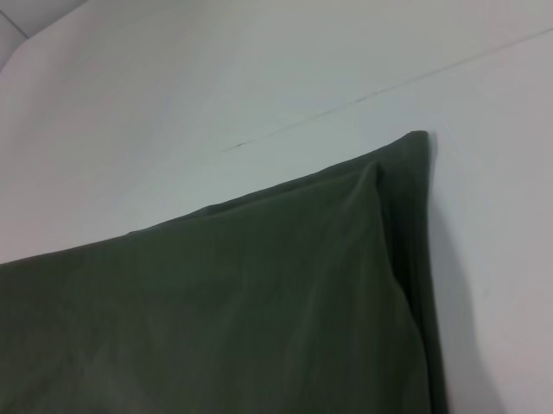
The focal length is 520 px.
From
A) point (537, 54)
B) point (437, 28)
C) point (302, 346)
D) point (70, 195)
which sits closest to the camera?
point (302, 346)

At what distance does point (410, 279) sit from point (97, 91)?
1.855 ft

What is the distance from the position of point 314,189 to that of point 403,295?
109 millimetres

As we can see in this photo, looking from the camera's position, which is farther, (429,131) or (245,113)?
(245,113)

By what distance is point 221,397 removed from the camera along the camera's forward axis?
0.954 ft

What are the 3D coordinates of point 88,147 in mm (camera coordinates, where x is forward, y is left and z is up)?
(604, 220, 70)

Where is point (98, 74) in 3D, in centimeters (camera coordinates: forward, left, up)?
(74.1, 25.6, 19.0)

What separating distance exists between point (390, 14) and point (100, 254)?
1.038ft

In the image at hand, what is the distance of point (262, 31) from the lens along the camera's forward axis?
545 millimetres

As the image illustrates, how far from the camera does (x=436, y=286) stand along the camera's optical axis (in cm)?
26.4

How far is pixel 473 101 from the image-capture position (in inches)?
12.84

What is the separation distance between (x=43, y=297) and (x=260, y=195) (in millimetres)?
222

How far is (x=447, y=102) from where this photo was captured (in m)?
0.338

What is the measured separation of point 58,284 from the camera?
0.458 m

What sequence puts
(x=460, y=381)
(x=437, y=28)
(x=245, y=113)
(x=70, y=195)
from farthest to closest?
(x=70, y=195) → (x=245, y=113) → (x=437, y=28) → (x=460, y=381)

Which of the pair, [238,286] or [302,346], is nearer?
[302,346]

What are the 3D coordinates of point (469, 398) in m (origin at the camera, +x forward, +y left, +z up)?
(0.225, -0.080, -0.081)

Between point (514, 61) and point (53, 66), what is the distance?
30.94 inches

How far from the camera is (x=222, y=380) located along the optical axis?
0.297 metres

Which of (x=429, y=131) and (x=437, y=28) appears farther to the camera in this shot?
(x=437, y=28)

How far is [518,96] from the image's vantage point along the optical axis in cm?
31.0

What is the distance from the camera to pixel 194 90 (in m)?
0.547

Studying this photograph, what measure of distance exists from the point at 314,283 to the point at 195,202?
0.511ft
